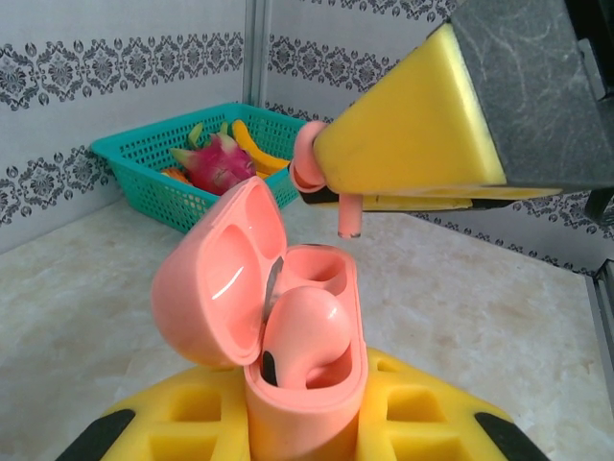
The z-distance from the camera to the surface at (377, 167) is 8.8 centimetres.
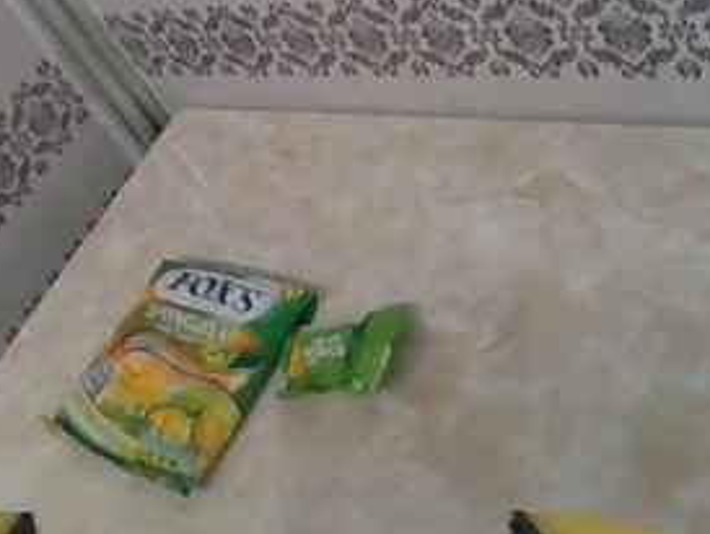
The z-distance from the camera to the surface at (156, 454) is 59.6 centimetres.
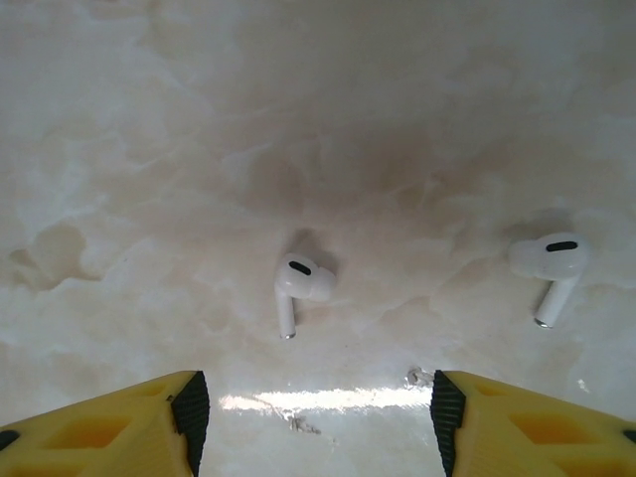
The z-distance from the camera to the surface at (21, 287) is 17.4 centimetres.
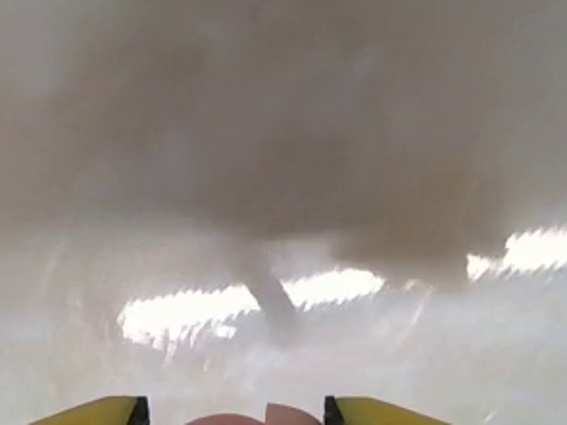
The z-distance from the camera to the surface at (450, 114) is 10.8 centimetres.
